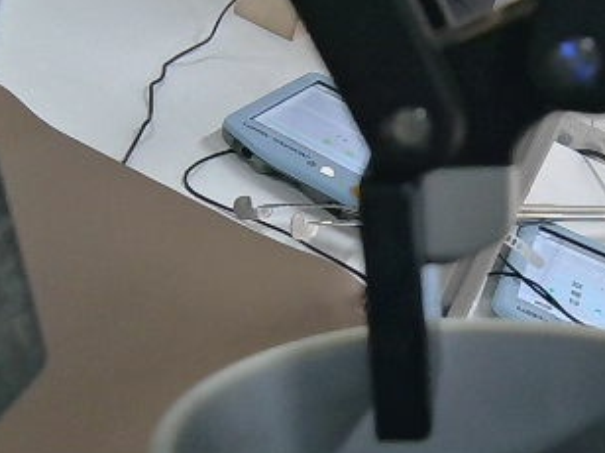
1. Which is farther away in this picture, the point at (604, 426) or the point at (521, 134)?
The point at (604, 426)
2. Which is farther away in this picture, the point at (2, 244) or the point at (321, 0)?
The point at (2, 244)
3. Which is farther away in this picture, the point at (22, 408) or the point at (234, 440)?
The point at (22, 408)
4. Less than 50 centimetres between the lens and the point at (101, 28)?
No
